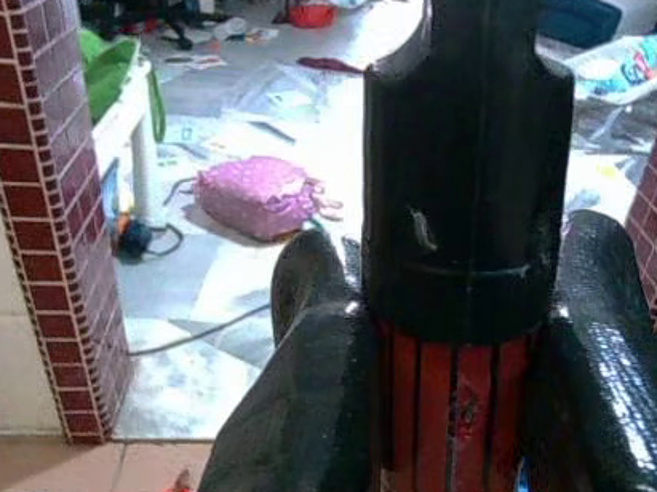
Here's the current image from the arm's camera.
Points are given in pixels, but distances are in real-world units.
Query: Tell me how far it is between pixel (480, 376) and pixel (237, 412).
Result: I'd say 2.7 cm.
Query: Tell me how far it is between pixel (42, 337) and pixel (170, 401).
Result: I'd say 27.0 cm.
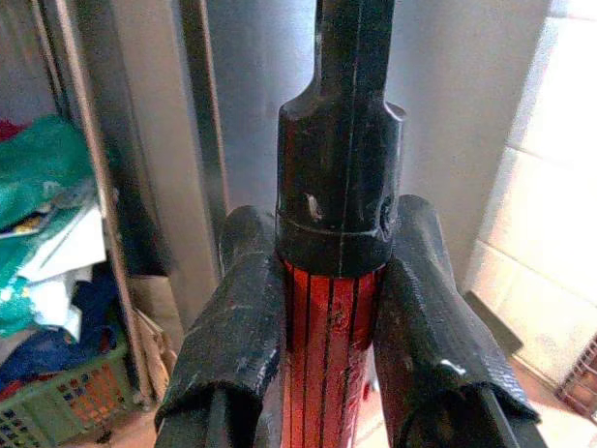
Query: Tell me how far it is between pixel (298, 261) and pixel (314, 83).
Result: I'd say 3.2 cm.
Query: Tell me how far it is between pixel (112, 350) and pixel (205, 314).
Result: I'd say 71.0 cm.
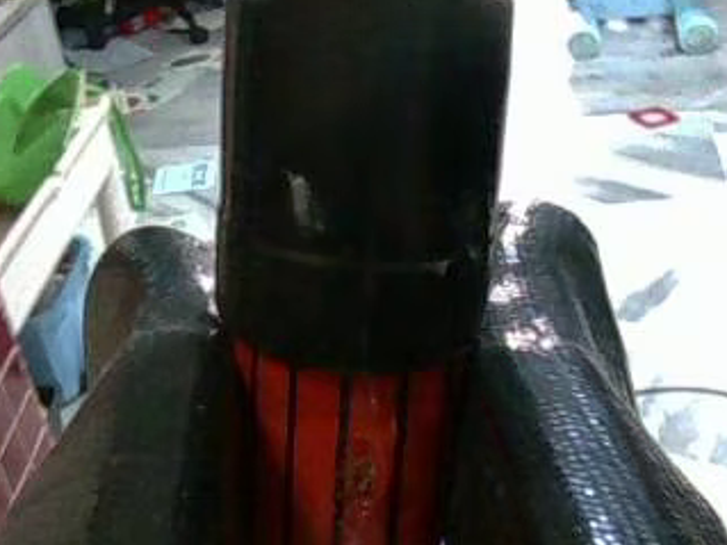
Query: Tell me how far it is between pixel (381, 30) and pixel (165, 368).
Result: I'd say 3.0 cm.
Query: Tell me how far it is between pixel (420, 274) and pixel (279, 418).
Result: I'd say 1.7 cm.
